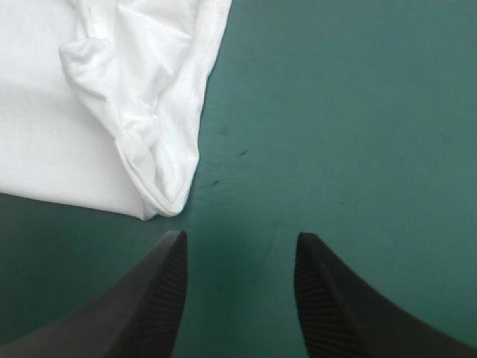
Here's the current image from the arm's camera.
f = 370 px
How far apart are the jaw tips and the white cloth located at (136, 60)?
about 22.5 cm
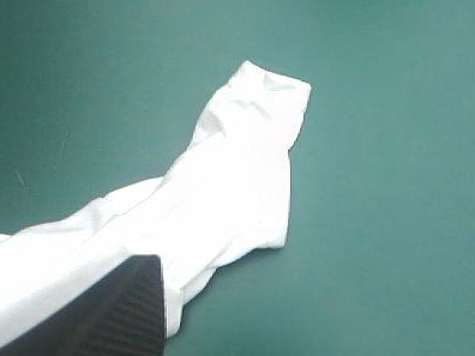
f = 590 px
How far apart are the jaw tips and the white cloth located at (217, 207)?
about 23.8 cm
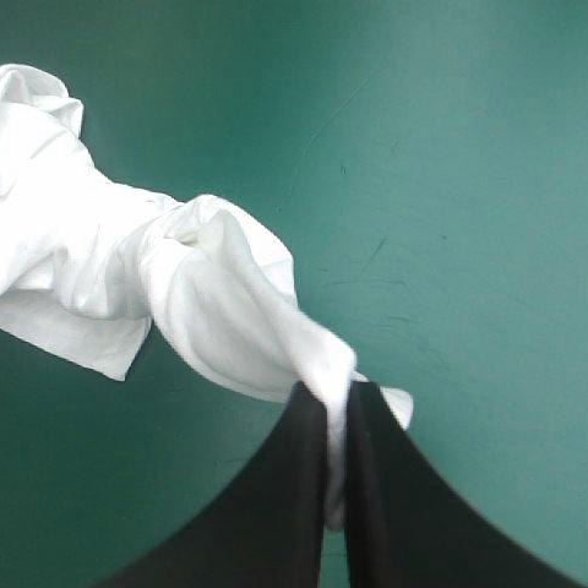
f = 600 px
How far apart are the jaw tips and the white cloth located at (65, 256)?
about 20.6 cm
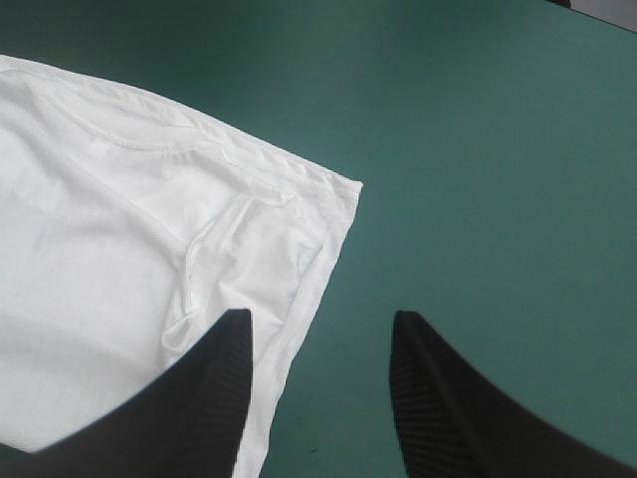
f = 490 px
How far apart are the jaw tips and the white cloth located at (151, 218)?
about 33.3 cm
